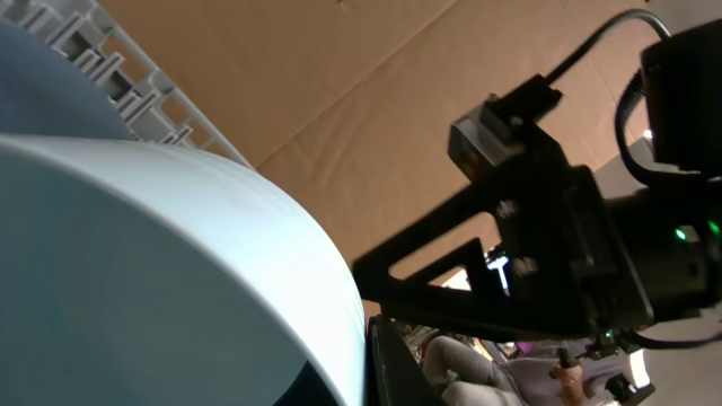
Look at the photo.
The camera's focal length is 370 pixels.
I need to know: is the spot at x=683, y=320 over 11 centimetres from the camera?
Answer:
Yes
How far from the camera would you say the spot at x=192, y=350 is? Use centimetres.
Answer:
Around 12.3 centimetres.
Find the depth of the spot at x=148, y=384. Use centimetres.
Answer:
The depth is 12.2 centimetres.
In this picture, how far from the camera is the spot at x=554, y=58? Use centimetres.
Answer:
Depth: 64.1 centimetres.
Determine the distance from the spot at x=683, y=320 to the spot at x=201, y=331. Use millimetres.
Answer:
About 202 millimetres, straight-line.
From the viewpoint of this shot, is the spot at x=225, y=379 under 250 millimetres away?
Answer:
Yes
